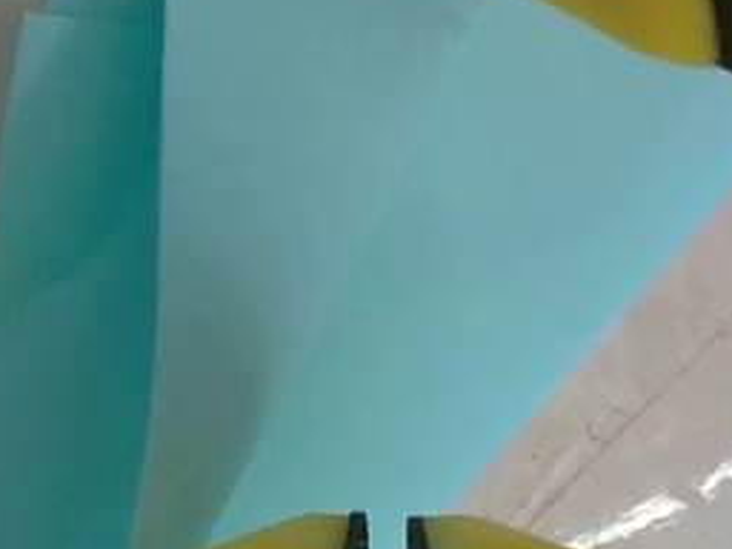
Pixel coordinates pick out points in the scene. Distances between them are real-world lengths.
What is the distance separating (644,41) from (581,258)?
0.219 ft

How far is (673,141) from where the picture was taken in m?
0.138

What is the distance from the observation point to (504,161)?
124mm

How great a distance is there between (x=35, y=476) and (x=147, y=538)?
0.015 metres

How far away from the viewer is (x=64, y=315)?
10.2 centimetres

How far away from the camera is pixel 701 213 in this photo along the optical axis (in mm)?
146

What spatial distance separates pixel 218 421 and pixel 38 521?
0.063 feet

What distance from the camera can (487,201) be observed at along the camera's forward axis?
0.125 metres

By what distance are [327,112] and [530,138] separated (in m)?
0.027

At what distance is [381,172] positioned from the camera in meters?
0.116

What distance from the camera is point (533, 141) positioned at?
125 millimetres

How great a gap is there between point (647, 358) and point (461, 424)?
3.1cm

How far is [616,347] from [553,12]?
0.046 metres

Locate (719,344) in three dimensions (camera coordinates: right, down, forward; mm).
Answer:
(49, 9, 156)

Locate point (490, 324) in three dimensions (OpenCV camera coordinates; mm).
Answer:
(14, 5, 131)

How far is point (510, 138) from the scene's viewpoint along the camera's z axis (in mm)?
124

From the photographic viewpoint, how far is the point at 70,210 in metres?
0.099

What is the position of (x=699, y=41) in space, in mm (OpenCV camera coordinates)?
(21, -15, 68)

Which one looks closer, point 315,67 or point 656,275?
point 315,67

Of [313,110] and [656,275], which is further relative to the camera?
[656,275]
